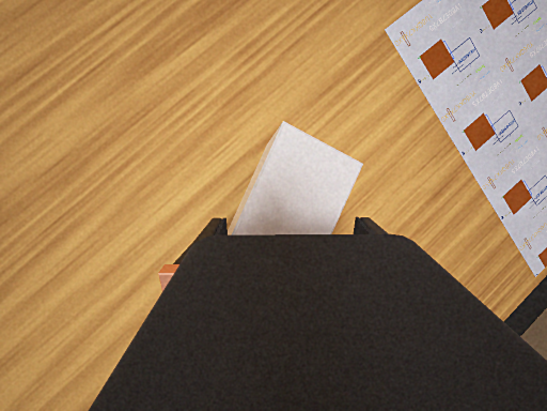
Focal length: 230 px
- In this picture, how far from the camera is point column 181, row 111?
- 0.178 m.
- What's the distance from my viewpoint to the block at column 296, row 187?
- 0.127 m.
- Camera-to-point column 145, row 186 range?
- 0.177 m.
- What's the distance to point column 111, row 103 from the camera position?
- 0.169 m.
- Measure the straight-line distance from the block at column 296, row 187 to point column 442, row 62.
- 0.206 m.
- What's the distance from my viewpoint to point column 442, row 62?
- 0.211 m.
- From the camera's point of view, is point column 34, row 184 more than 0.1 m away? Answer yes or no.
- Yes.
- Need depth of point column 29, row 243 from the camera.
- 0.167 m.
